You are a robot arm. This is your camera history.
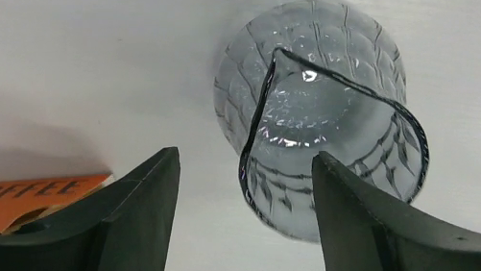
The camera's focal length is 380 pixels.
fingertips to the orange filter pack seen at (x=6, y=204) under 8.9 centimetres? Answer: No.
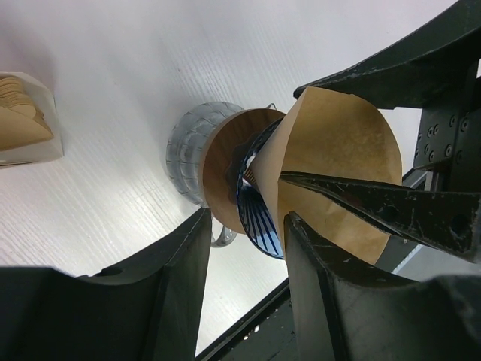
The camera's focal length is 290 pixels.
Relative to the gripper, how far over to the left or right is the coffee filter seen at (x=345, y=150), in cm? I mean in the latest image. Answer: 5.8 centimetres to the right.
